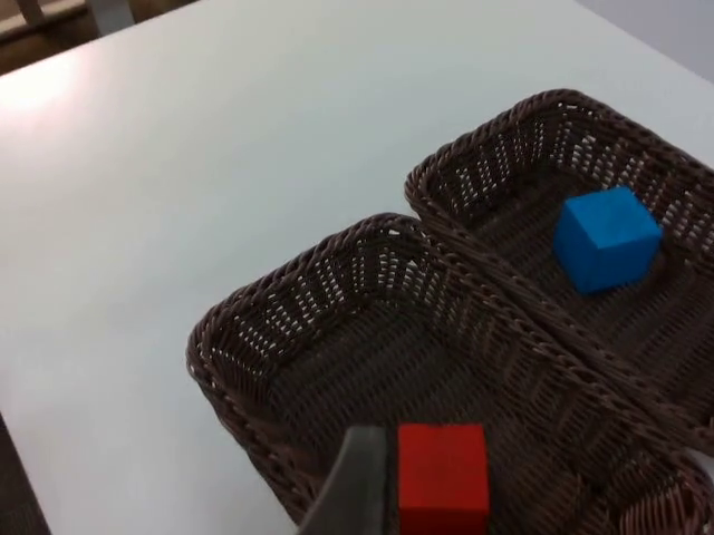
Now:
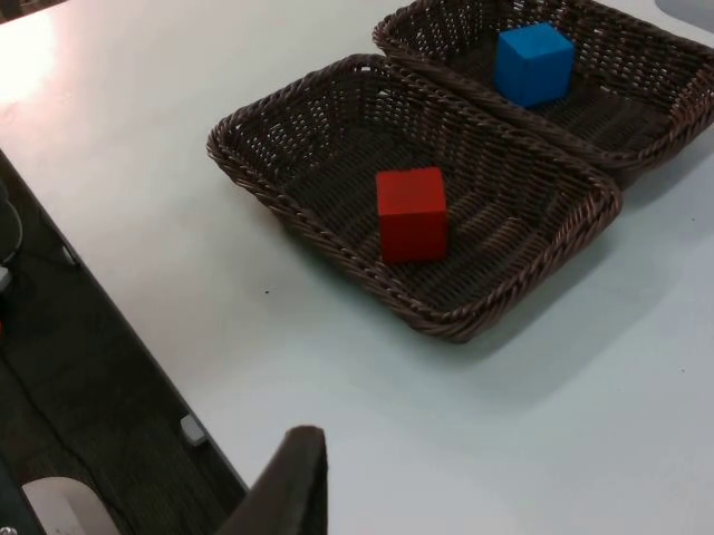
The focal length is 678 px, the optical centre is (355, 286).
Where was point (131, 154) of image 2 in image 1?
[102, 310]
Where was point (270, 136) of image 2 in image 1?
[270, 322]
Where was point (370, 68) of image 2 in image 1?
[400, 233]
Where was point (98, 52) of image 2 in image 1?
[78, 144]
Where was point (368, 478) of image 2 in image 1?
out of view
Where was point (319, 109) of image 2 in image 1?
[333, 282]
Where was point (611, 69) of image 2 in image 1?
[703, 244]
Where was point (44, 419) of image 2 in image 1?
hidden
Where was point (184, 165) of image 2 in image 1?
[165, 334]
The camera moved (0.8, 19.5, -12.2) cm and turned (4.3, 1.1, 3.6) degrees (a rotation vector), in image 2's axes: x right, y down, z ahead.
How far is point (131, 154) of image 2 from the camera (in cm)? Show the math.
Same point in image 1: (102, 310)
Lens distortion: small
With the camera's turn undone = (102, 310) rotated by (-4.3, -1.1, -3.6) degrees = (89, 378)
Parallax in y = 378 - 154 = 224 px
Pixels from centre = 378 - 286 = 92 px
Depth = (focal length · move down - pixels from centre · move ahead) / parallax = (678 · 19.5 - 92 · (-12.2)) / 224 = (13221 - (-1122.4)) / 224 = 14343.4 / 224 = 64.0 cm
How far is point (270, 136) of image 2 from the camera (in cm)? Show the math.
Same point in image 1: (270, 322)
Lens distortion: small
With the camera's turn undone = (270, 322) rotated by (-4.3, -1.1, -3.6) degrees = (260, 379)
Parallax in y = 379 - 136 = 243 px
Pixels from centre = 379 - 286 = 93 px
Depth = (focal length · move down - pixels from centre · move ahead) / parallax = (678 · 19.5 - 93 · (-12.2)) / 243 = (13221 - (-1134.6)) / 243 = 14355.6 / 243 = 59.1 cm
